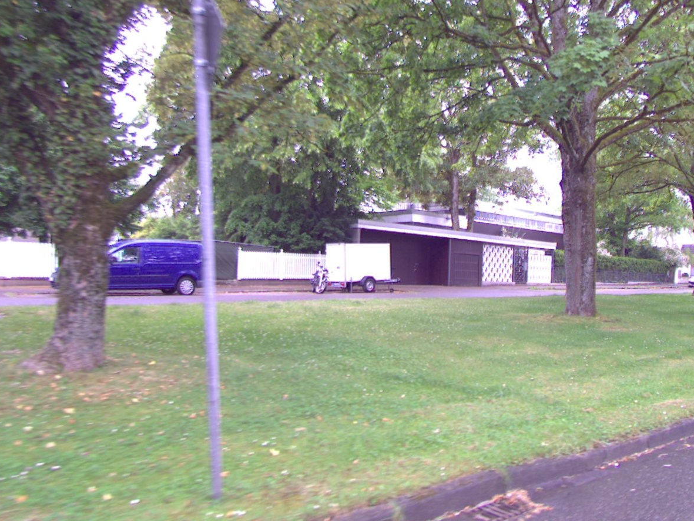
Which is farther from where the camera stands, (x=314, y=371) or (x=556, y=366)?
(x=556, y=366)

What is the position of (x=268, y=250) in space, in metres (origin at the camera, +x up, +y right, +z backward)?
(0.45, -3.63, -28.05)

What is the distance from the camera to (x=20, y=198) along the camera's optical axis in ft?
21.8

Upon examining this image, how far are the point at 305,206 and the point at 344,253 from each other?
464cm

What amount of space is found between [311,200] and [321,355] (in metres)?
23.8

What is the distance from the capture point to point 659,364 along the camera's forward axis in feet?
28.1

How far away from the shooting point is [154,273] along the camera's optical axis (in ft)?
64.4

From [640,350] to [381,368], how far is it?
192 inches

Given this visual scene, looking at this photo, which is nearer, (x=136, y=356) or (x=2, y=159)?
(x=2, y=159)

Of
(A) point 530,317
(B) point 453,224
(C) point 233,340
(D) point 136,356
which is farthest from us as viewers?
(B) point 453,224

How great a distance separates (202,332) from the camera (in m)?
10.2

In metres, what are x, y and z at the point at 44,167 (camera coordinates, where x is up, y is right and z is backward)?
(0.99, -3.33, -6.83)

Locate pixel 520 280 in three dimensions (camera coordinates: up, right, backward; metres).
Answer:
(-1.36, 12.57, -41.13)

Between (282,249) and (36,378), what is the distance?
22.8m

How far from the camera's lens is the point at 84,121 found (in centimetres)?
665

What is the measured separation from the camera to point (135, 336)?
31.3 feet

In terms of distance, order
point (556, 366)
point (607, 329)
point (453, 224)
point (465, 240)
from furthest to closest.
point (453, 224), point (465, 240), point (607, 329), point (556, 366)

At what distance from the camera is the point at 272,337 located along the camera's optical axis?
9.93 meters

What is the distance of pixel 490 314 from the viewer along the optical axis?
44.9 ft

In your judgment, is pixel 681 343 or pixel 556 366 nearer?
pixel 556 366

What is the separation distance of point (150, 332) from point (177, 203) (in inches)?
1784

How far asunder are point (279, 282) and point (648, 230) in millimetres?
54833

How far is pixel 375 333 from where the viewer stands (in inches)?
423
